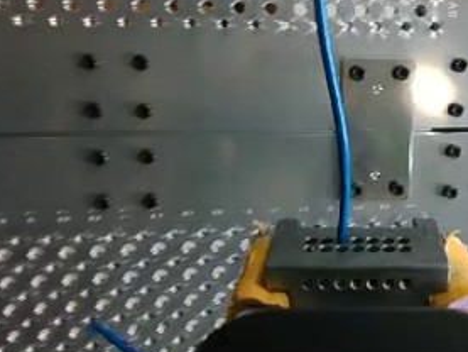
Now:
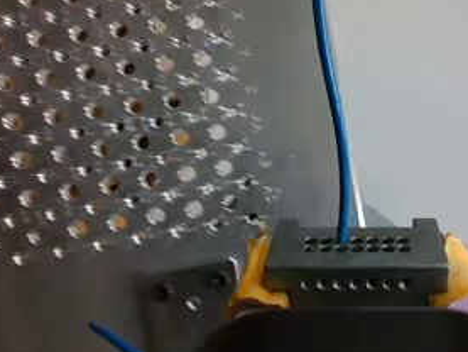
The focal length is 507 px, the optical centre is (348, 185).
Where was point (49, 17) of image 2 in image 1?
out of view
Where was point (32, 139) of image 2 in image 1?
out of view
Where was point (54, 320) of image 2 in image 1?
[270, 81]
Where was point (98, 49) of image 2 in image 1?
out of view
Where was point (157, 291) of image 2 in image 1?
[351, 73]
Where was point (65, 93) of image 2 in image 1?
out of view
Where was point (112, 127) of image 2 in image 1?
out of view
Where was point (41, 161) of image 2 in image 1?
out of view
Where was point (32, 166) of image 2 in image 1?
out of view
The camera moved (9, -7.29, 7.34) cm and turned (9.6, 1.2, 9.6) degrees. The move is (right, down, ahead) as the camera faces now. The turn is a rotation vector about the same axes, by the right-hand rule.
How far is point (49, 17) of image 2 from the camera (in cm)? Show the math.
In image 1: out of view, so can't triangulate
Depth: about 26.4 cm
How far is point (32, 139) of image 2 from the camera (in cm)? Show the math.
In image 1: out of view, so can't triangulate
Depth: about 26.5 cm
